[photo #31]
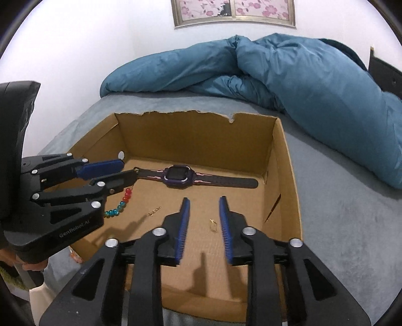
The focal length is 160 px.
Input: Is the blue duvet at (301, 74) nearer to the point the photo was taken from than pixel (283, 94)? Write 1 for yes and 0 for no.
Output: 1
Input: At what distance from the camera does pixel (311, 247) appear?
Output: 15.9 cm
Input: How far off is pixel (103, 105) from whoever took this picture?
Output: 62.5 cm
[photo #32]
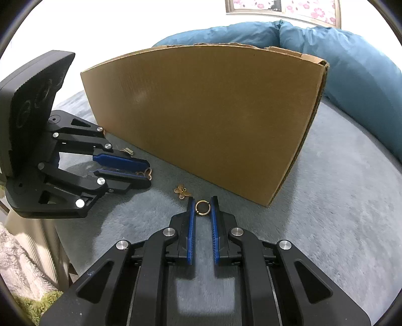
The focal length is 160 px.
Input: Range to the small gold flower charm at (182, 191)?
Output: 13.1 cm
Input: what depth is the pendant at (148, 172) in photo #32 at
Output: 14.9 cm
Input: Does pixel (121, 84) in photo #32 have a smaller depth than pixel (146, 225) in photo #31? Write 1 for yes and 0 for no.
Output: 1
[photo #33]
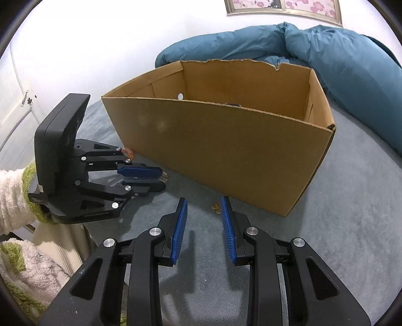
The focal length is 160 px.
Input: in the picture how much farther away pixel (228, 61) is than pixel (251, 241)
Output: 18.4 cm
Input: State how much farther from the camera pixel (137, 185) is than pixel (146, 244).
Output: 10.5 cm
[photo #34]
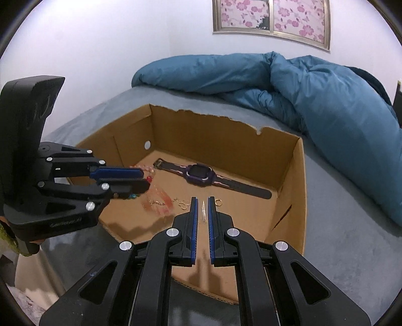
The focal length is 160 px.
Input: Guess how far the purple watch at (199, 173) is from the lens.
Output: 27.4 cm
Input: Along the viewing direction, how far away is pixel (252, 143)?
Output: 23.8 cm
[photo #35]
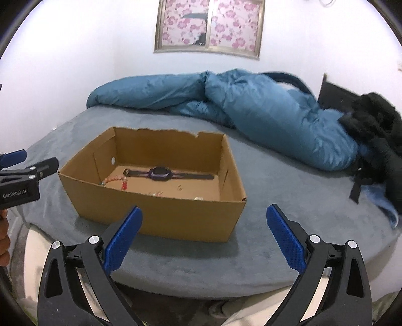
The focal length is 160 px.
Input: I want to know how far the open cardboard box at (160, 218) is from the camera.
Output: 19.8 cm
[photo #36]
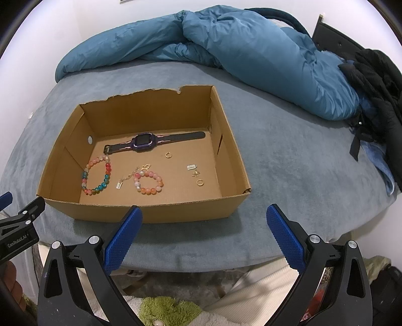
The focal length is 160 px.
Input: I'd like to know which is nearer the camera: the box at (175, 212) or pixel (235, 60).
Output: the box at (175, 212)
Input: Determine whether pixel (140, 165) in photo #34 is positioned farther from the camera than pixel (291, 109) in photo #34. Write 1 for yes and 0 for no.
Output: 0
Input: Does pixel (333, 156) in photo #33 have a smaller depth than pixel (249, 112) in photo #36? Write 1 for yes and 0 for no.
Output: 1
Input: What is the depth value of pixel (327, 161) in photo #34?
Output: 33.1 cm
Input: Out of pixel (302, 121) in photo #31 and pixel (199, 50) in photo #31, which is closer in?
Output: pixel (302, 121) in photo #31
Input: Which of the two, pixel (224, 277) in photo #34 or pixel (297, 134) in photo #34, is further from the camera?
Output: pixel (297, 134) in photo #34
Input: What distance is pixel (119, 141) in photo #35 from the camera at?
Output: 36.3 cm
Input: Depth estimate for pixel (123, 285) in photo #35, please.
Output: 16.1 cm
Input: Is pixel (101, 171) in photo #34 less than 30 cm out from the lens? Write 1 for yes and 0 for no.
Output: 1
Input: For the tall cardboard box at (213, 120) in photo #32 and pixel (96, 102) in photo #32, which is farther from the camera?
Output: pixel (96, 102) in photo #32
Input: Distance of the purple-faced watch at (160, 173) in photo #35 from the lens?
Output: 36.4 cm
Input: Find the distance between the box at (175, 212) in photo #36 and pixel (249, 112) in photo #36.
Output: 34.2 cm
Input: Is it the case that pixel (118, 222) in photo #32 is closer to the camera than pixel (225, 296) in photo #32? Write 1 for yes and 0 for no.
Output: 0
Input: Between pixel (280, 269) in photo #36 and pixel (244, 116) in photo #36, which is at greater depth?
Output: pixel (244, 116) in photo #36
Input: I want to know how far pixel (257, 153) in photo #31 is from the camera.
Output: 23.2 cm
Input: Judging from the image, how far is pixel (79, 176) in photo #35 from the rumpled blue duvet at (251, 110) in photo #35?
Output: 54.0 cm
